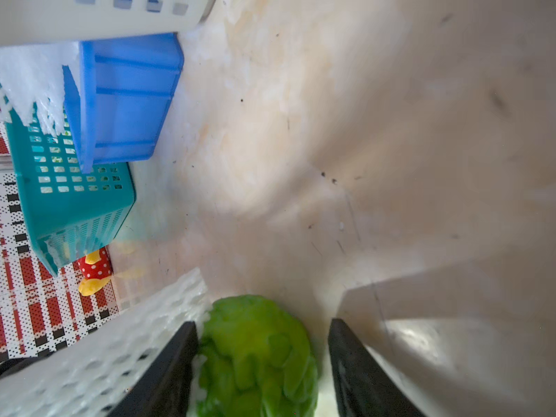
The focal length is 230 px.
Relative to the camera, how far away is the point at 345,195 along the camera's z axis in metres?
0.094

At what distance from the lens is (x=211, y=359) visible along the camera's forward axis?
90 millimetres

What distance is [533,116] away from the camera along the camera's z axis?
0.058 meters

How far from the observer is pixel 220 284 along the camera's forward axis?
0.177 m

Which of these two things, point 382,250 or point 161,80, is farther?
point 161,80

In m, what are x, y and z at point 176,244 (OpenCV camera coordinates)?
(-0.104, 0.034, 0.229)

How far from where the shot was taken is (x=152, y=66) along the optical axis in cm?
14.5

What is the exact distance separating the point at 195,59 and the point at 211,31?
0.076 feet

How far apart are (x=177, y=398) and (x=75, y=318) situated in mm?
773

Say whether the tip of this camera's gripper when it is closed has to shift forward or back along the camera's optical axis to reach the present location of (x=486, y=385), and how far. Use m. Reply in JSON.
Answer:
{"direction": "back", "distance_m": 0.021}

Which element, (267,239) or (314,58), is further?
(267,239)

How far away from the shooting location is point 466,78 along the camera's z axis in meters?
0.065

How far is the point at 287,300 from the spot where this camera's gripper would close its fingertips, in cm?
3.5

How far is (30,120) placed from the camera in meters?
0.159

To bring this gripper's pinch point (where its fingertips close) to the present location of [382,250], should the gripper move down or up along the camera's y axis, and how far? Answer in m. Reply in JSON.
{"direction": "up", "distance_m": 0.035}

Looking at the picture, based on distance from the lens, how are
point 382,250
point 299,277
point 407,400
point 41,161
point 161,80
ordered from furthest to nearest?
point 41,161 > point 161,80 > point 299,277 > point 382,250 > point 407,400

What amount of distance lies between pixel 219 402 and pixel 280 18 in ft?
0.464

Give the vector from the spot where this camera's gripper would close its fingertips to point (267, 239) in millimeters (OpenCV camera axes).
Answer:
(1, -33, 35)

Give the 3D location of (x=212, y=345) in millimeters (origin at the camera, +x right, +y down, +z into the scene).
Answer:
(-27, 51, 93)

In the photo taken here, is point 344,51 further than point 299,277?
No

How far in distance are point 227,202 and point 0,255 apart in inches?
31.57

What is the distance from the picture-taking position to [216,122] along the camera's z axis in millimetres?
144

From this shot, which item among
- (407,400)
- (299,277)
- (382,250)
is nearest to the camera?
(407,400)

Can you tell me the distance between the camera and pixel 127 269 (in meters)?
0.430

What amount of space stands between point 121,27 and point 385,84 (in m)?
0.120

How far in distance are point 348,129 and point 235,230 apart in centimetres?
9.1

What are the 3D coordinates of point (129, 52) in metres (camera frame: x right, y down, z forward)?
(-0.089, -0.087, 0.131)
